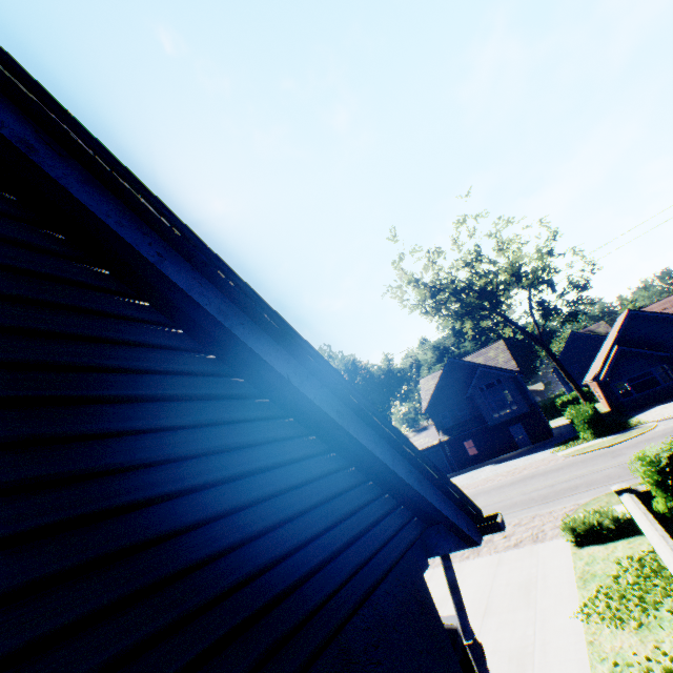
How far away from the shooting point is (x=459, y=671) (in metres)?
2.60

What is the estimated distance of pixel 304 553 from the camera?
1993mm

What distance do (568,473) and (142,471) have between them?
21.8m

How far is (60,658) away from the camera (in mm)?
1047

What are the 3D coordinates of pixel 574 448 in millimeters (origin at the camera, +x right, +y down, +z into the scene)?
(16114, 7577, 22766)

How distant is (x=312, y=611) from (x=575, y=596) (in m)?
9.03

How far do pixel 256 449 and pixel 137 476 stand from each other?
73 centimetres

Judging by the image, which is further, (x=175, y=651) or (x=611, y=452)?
(x=611, y=452)

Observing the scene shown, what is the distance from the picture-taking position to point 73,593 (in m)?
1.14

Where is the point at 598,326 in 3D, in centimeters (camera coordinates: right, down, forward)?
(4659, -177, 5975)

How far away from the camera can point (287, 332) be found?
211 cm

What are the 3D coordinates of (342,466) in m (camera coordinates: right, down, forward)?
(0.05, 1.05, 2.73)

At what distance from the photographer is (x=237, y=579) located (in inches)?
63.1

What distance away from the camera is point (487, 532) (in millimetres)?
3293

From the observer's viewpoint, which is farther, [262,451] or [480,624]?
[480,624]

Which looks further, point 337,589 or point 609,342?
point 609,342

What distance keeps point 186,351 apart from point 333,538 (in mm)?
1556

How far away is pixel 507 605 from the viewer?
8297mm

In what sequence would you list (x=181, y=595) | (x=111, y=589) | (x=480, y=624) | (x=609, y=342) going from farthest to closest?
(x=609, y=342) → (x=480, y=624) → (x=181, y=595) → (x=111, y=589)

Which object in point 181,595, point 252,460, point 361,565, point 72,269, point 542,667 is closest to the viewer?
point 181,595

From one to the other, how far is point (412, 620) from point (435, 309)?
92.9 ft

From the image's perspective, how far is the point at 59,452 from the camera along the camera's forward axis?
130cm

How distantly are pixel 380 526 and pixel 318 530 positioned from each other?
79 centimetres
